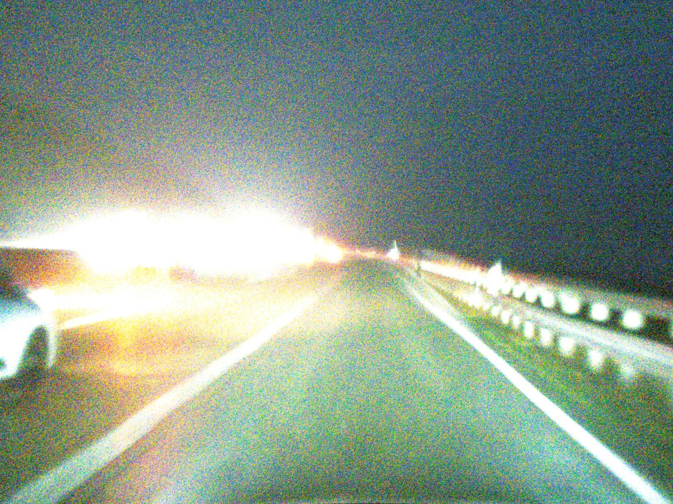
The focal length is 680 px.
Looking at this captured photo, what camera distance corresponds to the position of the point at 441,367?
9341 millimetres

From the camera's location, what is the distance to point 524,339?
41.0ft

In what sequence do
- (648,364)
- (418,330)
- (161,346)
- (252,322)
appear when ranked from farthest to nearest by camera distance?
(252,322), (418,330), (161,346), (648,364)

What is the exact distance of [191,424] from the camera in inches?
236

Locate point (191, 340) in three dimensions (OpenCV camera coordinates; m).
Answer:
(-2.35, 1.37, 11.09)

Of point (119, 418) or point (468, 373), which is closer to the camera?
point (119, 418)

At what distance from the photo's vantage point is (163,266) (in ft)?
81.8

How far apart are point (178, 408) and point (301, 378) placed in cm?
190

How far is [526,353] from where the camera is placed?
10922 millimetres

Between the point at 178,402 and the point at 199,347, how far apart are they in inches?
143

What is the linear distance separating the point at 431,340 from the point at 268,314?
16.6 ft

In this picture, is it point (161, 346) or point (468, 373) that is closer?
point (468, 373)

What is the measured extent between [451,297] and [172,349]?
1384cm

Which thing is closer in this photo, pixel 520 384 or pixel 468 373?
pixel 520 384

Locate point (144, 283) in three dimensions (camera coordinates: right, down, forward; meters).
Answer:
(-6.90, 1.07, 24.68)

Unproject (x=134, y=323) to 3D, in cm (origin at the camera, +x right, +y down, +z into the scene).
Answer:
(-396, 134, 1351)

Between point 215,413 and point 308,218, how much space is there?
72.2 meters

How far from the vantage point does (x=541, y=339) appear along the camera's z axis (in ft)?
41.3

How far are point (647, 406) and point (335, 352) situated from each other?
445 centimetres

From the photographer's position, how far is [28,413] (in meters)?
6.32

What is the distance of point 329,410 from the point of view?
6729 mm

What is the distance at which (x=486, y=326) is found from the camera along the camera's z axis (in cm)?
1434

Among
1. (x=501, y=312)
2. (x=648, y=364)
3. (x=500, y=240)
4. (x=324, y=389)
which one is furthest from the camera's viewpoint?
(x=501, y=312)
